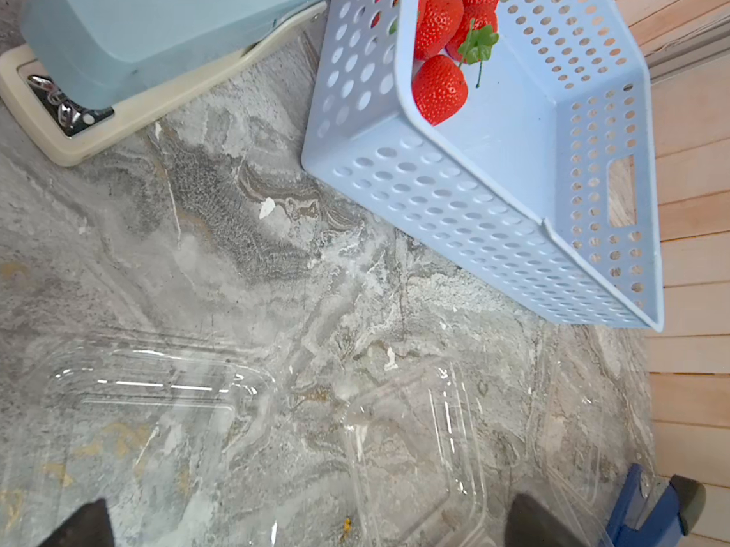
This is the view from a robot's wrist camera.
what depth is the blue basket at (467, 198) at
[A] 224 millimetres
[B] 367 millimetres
A
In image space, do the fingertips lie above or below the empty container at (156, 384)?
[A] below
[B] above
A
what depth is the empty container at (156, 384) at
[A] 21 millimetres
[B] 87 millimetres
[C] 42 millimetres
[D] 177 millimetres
D
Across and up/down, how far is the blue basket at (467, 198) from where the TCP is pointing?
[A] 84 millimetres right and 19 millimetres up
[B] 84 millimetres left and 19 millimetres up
A
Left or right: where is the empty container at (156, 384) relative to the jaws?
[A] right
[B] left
B
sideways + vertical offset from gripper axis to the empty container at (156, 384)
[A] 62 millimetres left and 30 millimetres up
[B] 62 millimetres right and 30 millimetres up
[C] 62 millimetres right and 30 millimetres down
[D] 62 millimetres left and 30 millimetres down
D
